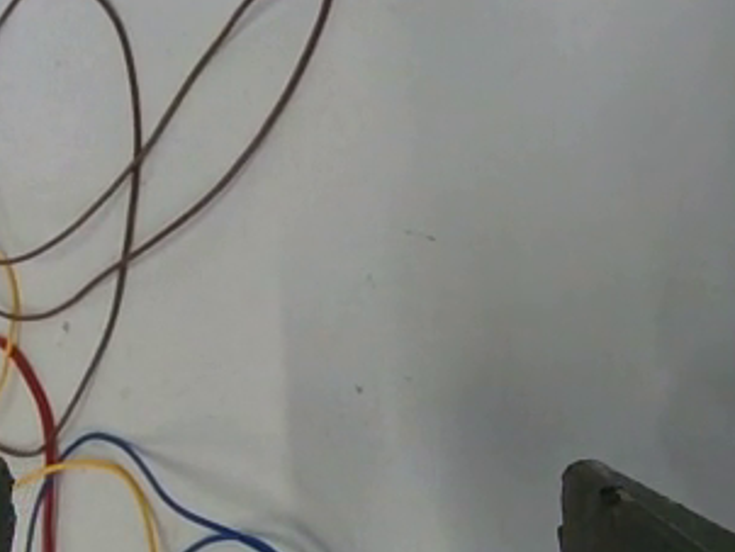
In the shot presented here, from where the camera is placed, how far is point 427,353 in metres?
0.205

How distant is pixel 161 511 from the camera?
260 millimetres

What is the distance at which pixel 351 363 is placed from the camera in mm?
219

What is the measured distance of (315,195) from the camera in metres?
0.230

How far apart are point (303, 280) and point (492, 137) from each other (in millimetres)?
59

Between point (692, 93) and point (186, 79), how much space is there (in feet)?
0.470

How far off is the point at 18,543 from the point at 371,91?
0.200 m

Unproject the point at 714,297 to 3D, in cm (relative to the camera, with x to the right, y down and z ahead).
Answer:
(5.9, 0.4, 16.7)

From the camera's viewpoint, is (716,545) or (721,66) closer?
(716,545)

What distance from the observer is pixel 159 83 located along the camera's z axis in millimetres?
275

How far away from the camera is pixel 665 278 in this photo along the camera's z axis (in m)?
0.173

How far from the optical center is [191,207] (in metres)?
0.253

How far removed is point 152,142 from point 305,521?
118mm

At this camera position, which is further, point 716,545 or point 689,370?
point 689,370

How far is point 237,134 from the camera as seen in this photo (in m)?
0.250

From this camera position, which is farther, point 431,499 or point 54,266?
point 54,266

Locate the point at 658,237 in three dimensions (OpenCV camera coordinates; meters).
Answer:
(0.051, -0.006, 0.174)
